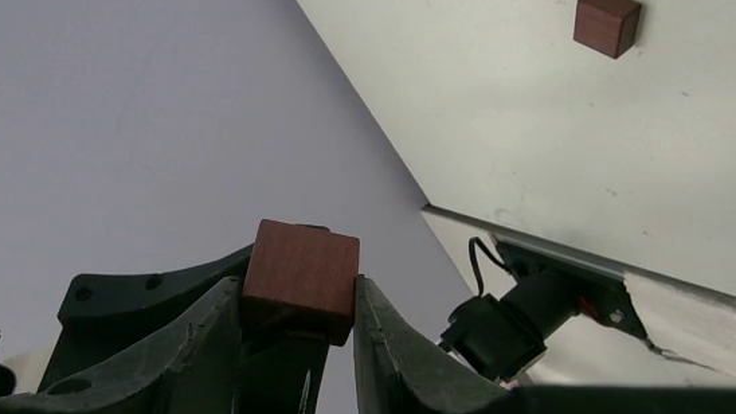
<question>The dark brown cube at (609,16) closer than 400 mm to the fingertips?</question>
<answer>Yes</answer>
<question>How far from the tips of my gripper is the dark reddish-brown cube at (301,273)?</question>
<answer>0.006 m</answer>
